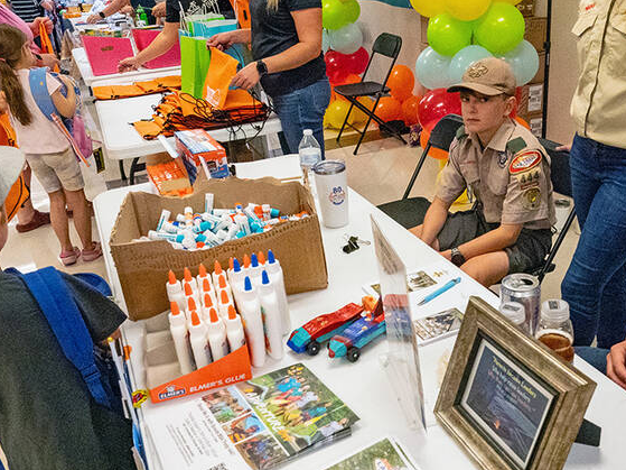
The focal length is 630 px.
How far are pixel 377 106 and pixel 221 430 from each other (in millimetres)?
4788

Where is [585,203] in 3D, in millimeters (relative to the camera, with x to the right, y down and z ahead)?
(950, -109, 2088)

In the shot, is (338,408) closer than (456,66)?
Yes

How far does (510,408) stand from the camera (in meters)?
0.93

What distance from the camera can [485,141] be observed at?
2.10m

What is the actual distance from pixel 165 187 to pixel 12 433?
0.96 metres

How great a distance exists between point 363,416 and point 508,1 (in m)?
3.51

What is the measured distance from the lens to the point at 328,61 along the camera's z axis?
19.7ft

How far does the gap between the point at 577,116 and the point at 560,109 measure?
2.48m

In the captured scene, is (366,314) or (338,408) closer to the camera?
(338,408)

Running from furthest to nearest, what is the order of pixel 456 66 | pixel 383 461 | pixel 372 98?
pixel 372 98 → pixel 456 66 → pixel 383 461

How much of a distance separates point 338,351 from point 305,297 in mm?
301

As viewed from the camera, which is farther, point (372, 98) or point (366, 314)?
point (372, 98)

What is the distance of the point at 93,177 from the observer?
537 cm

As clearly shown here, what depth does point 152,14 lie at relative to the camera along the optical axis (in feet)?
18.8

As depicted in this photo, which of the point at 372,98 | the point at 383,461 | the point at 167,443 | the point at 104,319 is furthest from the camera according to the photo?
the point at 372,98

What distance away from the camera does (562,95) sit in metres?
4.16

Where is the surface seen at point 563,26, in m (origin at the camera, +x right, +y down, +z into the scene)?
(1.66, -1.36, 4.03)

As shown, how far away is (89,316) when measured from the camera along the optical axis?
4.36 ft

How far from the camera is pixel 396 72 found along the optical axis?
18.2 ft

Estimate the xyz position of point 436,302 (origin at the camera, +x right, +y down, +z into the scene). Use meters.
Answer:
(0.30, 0.16, 1.47)

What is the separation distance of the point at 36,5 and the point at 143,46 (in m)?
6.53

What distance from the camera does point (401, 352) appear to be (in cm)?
106
